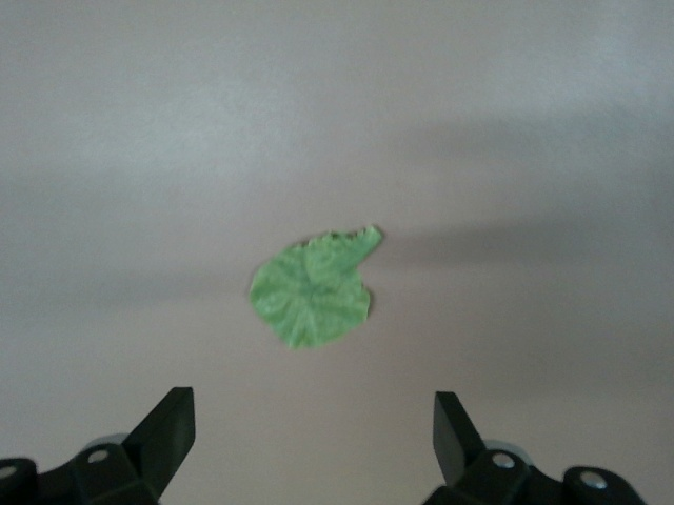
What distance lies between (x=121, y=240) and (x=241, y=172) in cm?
13.7

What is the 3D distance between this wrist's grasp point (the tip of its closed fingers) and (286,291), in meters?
0.22

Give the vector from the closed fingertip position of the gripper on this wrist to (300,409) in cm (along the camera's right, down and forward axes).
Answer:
(-3.2, 10.0, 26.7)

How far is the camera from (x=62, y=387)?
43.8 centimetres

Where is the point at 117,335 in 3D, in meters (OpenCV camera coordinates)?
(-0.229, 0.080, 0.416)

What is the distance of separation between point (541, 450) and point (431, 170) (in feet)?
1.05

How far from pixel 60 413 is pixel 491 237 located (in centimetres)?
49.2

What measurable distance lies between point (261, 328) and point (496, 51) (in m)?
0.33

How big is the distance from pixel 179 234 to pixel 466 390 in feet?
1.06

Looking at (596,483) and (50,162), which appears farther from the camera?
(50,162)

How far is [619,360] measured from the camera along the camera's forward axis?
0.40 meters

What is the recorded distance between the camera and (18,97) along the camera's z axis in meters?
0.35

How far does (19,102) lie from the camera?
1.169 ft

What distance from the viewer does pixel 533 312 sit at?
38.9cm

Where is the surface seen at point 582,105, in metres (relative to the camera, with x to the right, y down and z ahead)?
(0.200, -0.125, 0.334)

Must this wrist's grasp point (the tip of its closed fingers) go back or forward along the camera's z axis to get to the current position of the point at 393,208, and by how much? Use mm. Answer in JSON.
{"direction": "forward", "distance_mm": 202}

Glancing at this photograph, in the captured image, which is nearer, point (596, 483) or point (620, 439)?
point (596, 483)

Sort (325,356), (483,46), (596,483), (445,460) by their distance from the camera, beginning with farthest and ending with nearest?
1. (325,356)
2. (483,46)
3. (445,460)
4. (596,483)

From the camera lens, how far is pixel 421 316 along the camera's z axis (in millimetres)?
396

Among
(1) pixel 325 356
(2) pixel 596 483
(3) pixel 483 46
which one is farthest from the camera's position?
(1) pixel 325 356

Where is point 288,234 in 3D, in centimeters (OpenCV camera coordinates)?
(-4.8, -2.1, 37.8)

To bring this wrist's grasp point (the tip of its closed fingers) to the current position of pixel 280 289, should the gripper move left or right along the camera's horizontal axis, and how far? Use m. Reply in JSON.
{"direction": "left", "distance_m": 0.045}

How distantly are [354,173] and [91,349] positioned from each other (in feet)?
1.07

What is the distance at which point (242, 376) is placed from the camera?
0.42 meters

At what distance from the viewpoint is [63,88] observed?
0.35 meters

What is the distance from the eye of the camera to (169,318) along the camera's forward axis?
40.8cm
